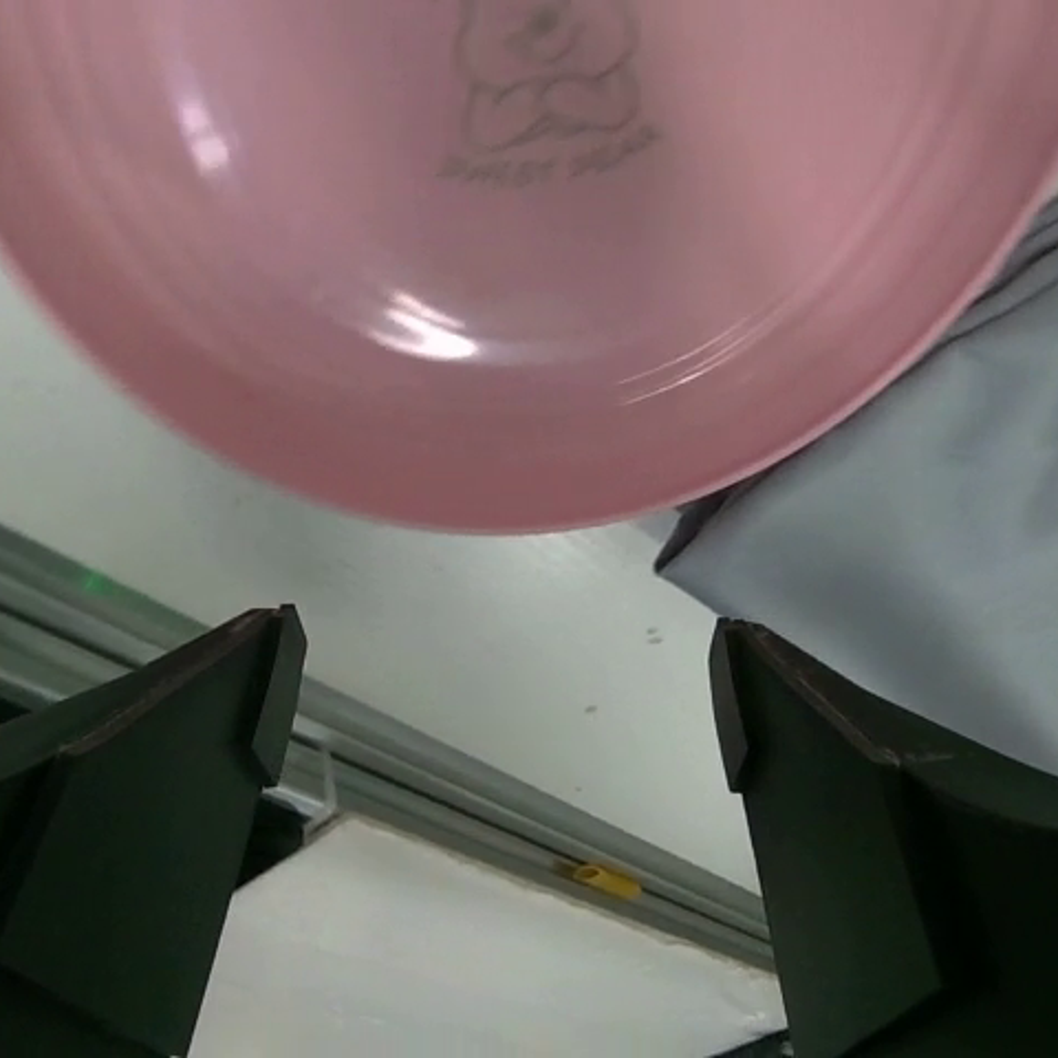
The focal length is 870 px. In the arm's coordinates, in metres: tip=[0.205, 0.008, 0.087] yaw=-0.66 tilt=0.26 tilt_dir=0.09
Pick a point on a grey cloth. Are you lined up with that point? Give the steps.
Grey cloth: pixel (1003, 549)
Where the gripper would land: (451, 405)
Gap right in the image: about 0.173 m
Gap up in the image: about -0.073 m
Image right, in the arm's axes = (cos(yaw), sin(yaw)) = (cos(-0.66), sin(-0.66)) = (0.790, -0.613)
Image up, in the arm's axes = (-sin(yaw), cos(yaw)) = (0.613, 0.790)
Move = gap right * image right + gap up * image up = 0.173 * (0.790, -0.613) + (-0.073) * (0.613, 0.790) = (0.092, -0.164) m
Target = tip + move = (0.205, 0.008) + (0.092, -0.164) = (0.297, -0.156) m
Distance to move = sqrt(0.092^2 + (-0.164)^2) = 0.188 m
Lined up (within 0.02 m)? 0.188 >= 0.02, so no
